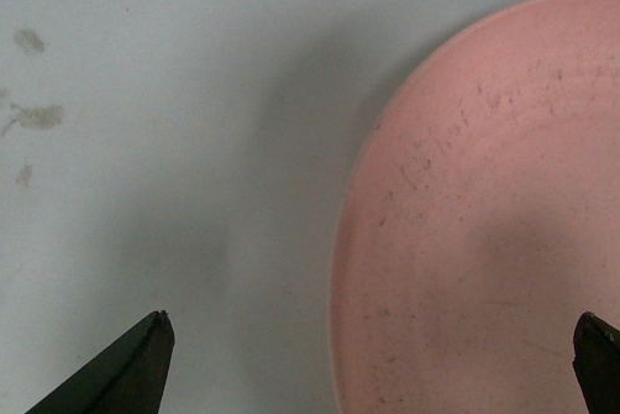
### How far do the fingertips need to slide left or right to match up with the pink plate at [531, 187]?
About 2.7 in to the right.

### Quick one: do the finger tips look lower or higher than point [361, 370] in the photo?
In the photo, the finger tips appear higher than point [361, 370].

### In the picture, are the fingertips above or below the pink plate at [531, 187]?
The fingertips appear below the pink plate at [531, 187] in the picture.

